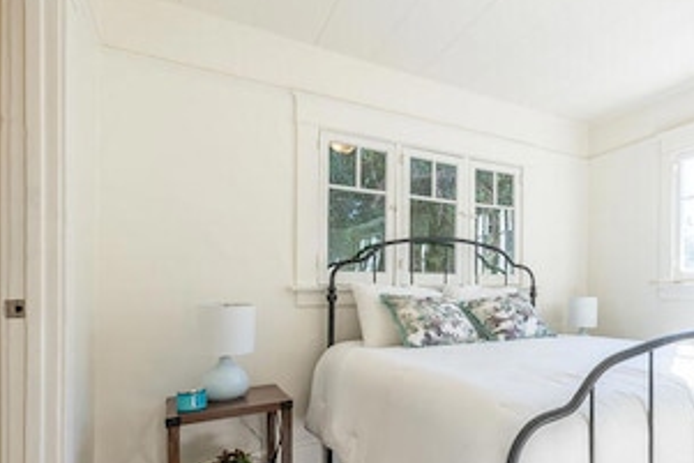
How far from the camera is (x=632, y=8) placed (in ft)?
7.20

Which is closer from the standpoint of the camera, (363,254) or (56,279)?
(56,279)

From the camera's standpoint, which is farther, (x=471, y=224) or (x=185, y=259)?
(x=471, y=224)

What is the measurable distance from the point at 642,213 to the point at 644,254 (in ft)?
1.03

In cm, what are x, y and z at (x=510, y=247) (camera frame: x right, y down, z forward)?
(126, 12, 341)

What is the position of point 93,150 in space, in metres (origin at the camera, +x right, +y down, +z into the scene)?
(-0.98, -0.31, 2.57)

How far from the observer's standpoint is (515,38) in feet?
8.68

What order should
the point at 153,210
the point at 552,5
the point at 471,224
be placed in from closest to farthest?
the point at 552,5 → the point at 153,210 → the point at 471,224

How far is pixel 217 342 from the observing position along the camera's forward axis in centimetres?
236

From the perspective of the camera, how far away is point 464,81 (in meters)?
3.24

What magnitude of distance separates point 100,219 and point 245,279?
0.65 meters

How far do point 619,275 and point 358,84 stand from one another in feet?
7.54

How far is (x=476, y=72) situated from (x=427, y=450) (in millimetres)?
2499

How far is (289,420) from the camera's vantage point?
231cm

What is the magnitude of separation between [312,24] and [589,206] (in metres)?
2.42

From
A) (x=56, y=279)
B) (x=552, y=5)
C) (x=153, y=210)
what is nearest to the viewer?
(x=56, y=279)

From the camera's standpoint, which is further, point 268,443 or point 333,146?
point 333,146

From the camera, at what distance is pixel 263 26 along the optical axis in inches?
117

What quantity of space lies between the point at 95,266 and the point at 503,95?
259cm

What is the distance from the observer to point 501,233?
3404 millimetres

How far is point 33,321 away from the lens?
1.83 meters

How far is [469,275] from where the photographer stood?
3.24 m

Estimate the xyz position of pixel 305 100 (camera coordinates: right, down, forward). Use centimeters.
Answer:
(-14, -71, 304)
